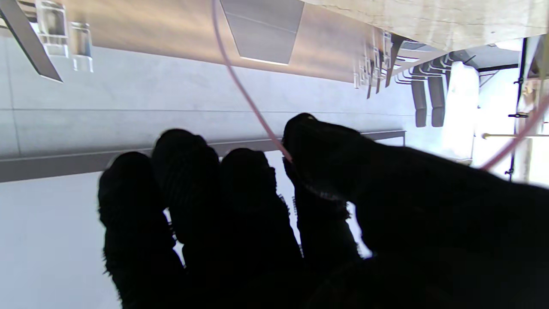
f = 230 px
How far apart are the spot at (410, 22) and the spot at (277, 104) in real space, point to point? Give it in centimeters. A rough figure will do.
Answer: 37 cm
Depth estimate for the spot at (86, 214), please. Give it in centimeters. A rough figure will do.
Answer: 33 cm
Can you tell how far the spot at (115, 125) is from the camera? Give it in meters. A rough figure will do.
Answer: 0.35 m
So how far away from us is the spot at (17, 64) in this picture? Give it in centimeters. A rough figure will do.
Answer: 28 cm
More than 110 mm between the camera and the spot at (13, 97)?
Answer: yes
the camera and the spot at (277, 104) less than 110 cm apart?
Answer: yes
